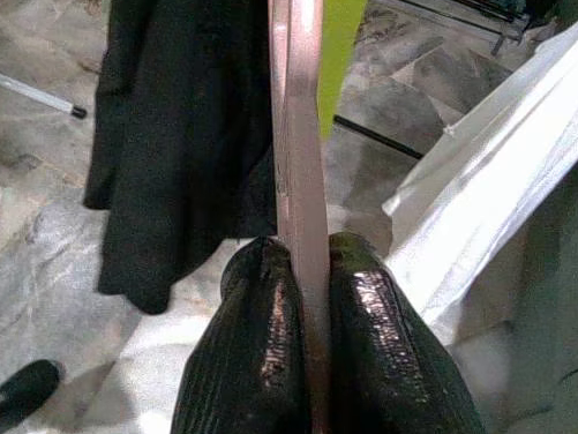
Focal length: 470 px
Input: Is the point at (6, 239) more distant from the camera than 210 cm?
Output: No
